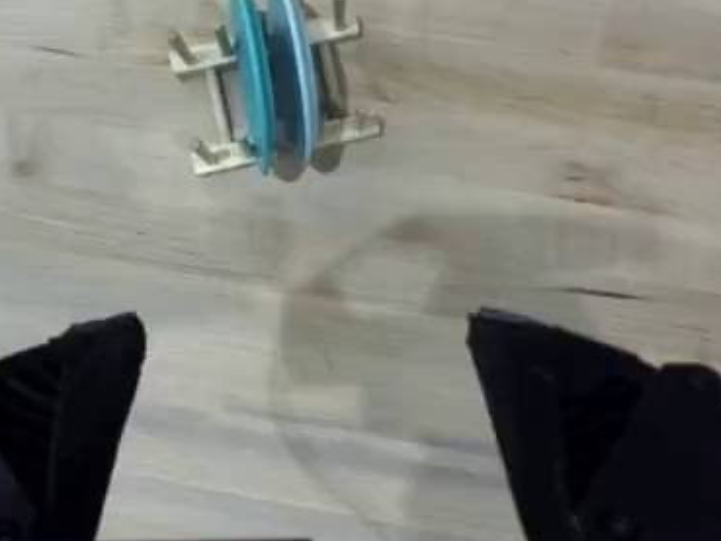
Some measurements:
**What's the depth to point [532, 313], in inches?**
~19.3 in

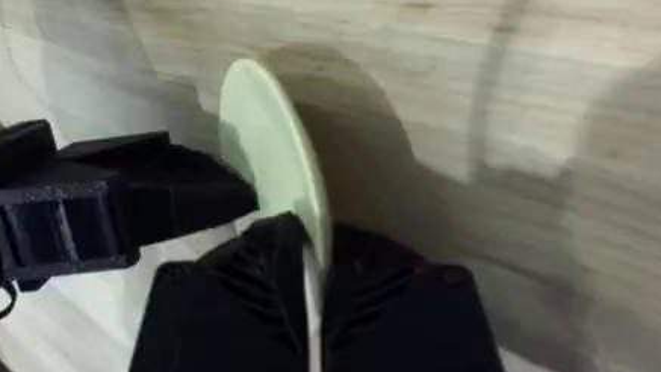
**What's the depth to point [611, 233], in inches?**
~6.7 in

